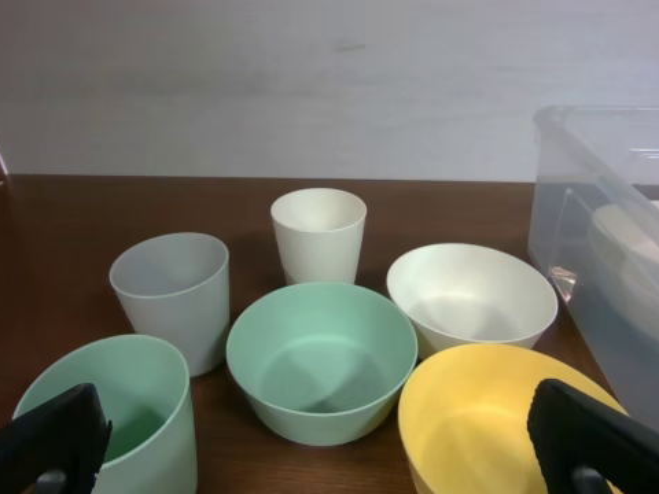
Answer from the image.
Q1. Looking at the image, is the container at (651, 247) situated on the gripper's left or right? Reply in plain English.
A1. Relative to the gripper, the container at (651, 247) is on the right.

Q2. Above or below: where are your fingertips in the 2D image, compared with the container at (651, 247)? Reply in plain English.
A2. In the 2D image, the fingertips are below the container at (651, 247).

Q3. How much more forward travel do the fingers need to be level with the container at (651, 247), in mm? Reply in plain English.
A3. The axial distance from the jaws to the container at (651, 247) is 140 mm.

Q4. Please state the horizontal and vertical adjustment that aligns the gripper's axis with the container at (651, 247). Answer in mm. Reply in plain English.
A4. The in-plane displacement from the gripper axis to the container at (651, 247) amounts to 174 mm to the right and 30 mm down.

